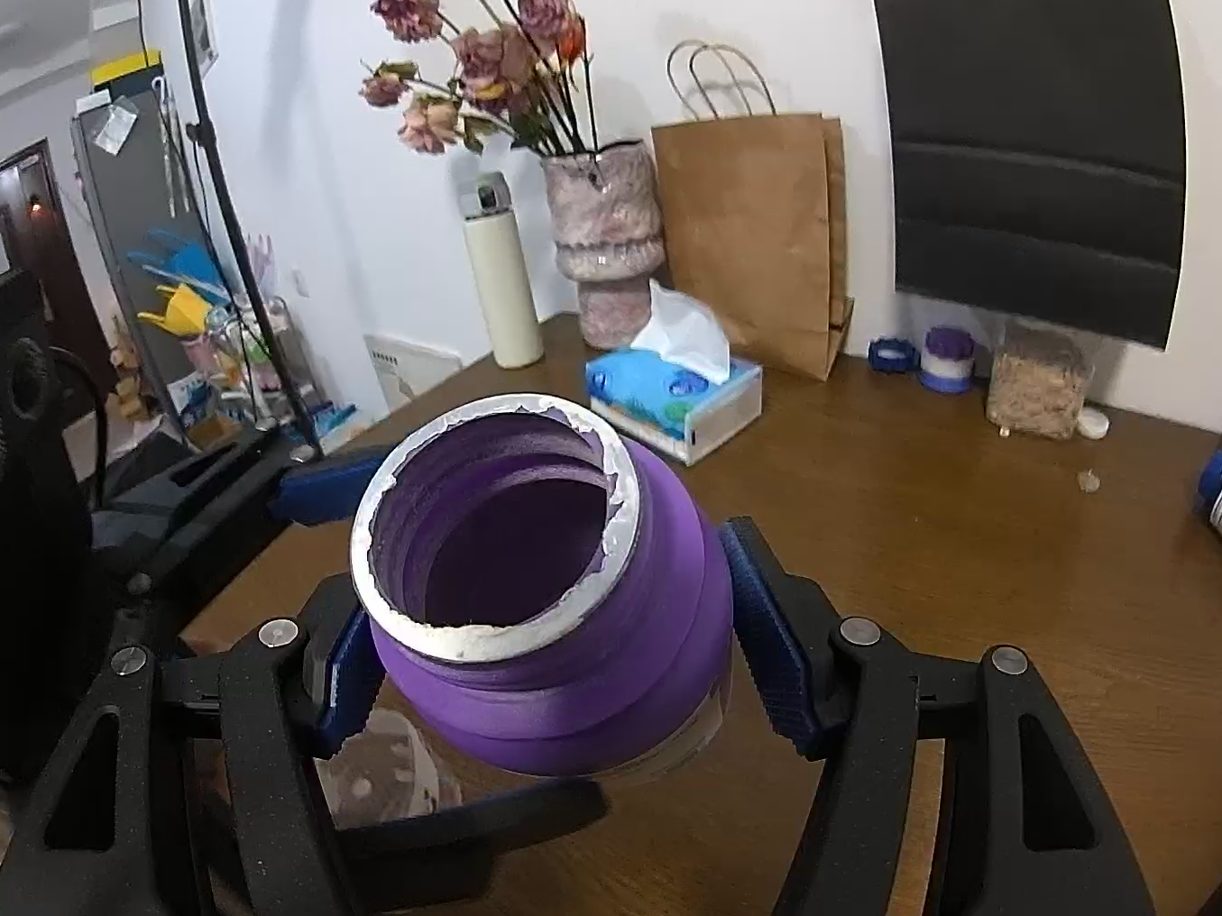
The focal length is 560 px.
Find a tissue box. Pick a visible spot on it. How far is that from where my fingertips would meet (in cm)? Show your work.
Where the fingertips would meet: at (576, 529), depth ≈ 12.9 cm
Tissue box: at (672, 399), depth ≈ 44.6 cm
Forward = object depth - fingertip depth = 44.6 - 12.9 = 31.7 cm
Right of the fingertips ≈ 8.1 cm
Down from the fingertips ≈ -1.8 cm
Total distance = √(forward² + right² + down²) = √(31.7² + 8.1² + (-1.8)²) = 32.8 cm
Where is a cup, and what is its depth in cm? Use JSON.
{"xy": [560, 664], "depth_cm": 6.2}
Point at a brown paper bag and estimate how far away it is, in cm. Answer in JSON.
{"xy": [759, 232], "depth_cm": 51.9}
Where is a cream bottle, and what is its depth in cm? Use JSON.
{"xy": [500, 277], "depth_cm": 63.2}
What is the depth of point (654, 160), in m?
0.61
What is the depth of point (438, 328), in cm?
114.7
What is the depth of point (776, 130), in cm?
46.9
